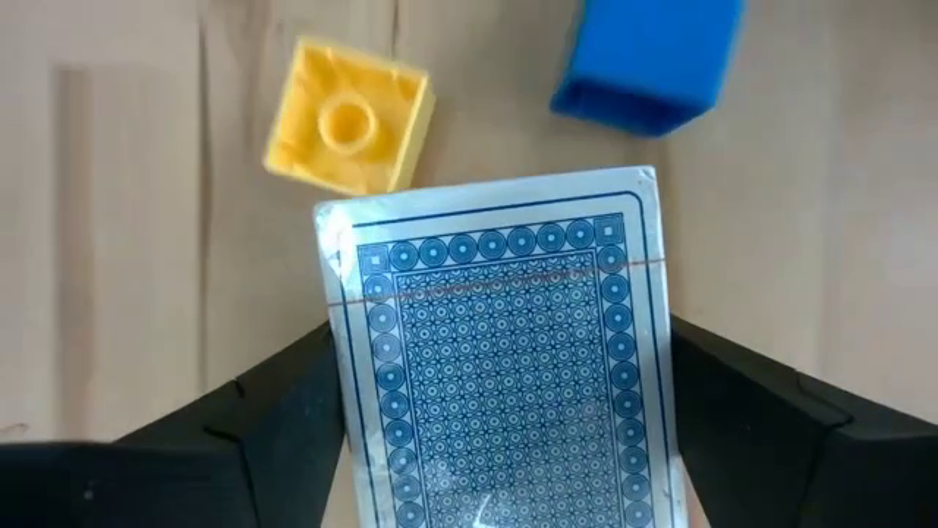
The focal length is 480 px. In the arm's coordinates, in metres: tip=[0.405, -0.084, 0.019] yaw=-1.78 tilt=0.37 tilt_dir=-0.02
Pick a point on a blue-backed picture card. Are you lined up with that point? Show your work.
Blue-backed picture card: pixel (506, 367)
Going straight down, the gripper lands at: (512, 341)
Offset right in the picture ≈ -0.002 m
Offset up in the picture ≈ -0.002 m
Picture right, in the arm's axes = (cos(yaw), sin(yaw)) = (cos(-1.78), sin(-1.78)) = (-0.208, -0.978)
Picture up, in the arm's axes = (-sin(yaw), cos(yaw)) = (0.978, -0.208)
Move = offset right × picture right + offset up × picture up = -0.002 × (-0.208, -0.978) + (-0.002) × (0.978, -0.208) = (-0.002, 0.002) m
Goal = tip + move = (0.405, -0.084) + (-0.002, 0.002) = (0.403, -0.082) m
Distance to move = √((-0.002)² + 0.002²) = 0.003 m
Lined up (within 0.02 m)? 0.003 < 0.02, so yes
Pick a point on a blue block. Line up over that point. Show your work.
Blue block: pixel (645, 59)
Going straight down, the gripper lands at: (512, 341)
Offset right in the picture ≈ 0.027 m
Offset up in the picture ≈ 0.060 m
Picture right, in the arm's axes = (cos(yaw), sin(yaw)) = (cos(-1.78), sin(-1.78)) = (-0.208, -0.978)
Picture up, in the arm's axes = (-sin(yaw), cos(yaw)) = (0.978, -0.208)
Move = offset right × picture right + offset up × picture up = 0.027 × (-0.208, -0.978) + 0.060 × (0.978, -0.208) = (0.053, -0.039) m
Goal = tip + move = (0.405, -0.084) + (0.053, -0.039) = (0.458, -0.123) m
Distance to move = √(0.053² + (-0.039)²) = 0.066 m
Already lined up (within 0.02 m)? 0.066 ≥ 0.02, so no
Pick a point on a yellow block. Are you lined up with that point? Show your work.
Yellow block: pixel (349, 135)
Going straight down, the gripper lands at: (512, 341)
Offset right in the picture ≈ -0.039 m
Offset up in the picture ≈ 0.047 m
Picture right, in the arm's axes = (cos(yaw), sin(yaw)) = (cos(-1.78), sin(-1.78)) = (-0.208, -0.978)
Picture up, in the arm's axes = (-sin(yaw), cos(yaw)) = (0.978, -0.208)
Move = offset right × picture right + offset up × picture up = -0.039 × (-0.208, -0.978) + 0.047 × (0.978, -0.208) = (0.054, 0.028) m
Goal = tip + move = (0.405, -0.084) + (0.054, 0.028) = (0.459, -0.056) m
Distance to move = √(0.054² + 0.028²) = 0.061 m
Lined up (within 0.02 m)? 0.061 ≥ 0.02, so no
